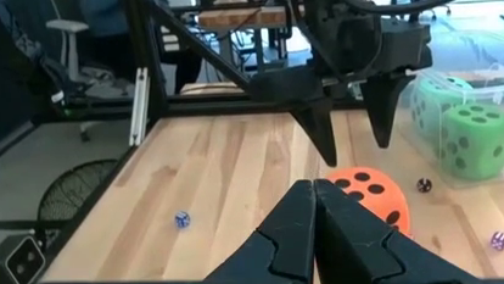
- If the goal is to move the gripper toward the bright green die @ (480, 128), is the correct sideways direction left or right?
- right
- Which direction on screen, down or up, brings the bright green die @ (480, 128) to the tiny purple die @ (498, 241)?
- down
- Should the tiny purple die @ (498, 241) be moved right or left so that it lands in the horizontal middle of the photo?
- left
